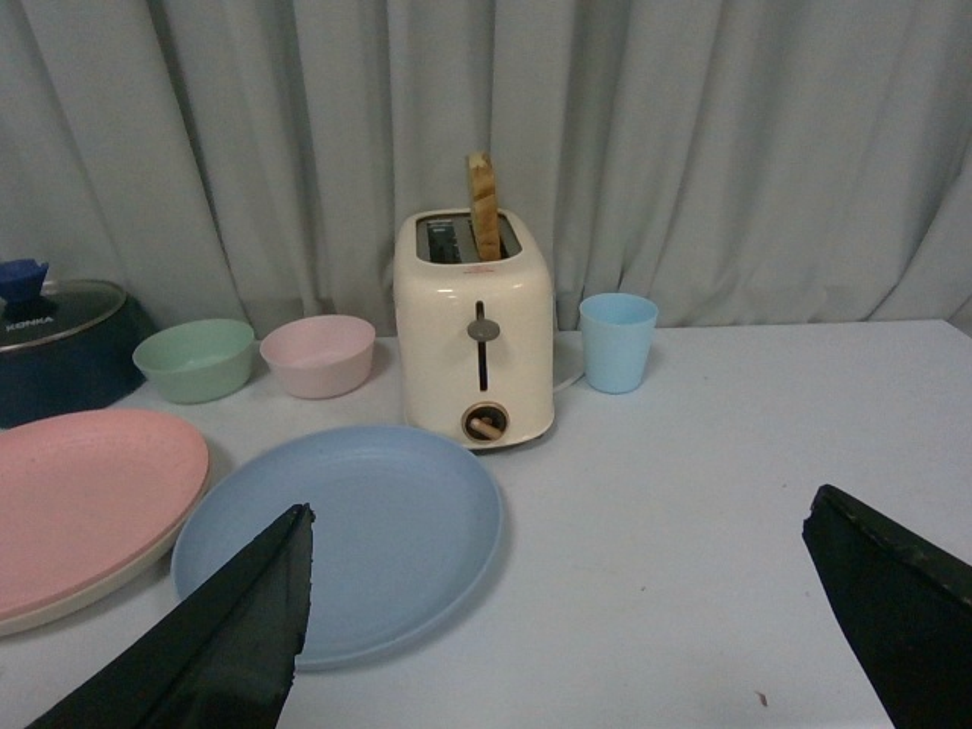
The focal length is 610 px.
The fingertips would draw level with the blue plate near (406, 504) after a forward move of 28 centimeters.
Relative to the gripper, the blue plate is on the left.
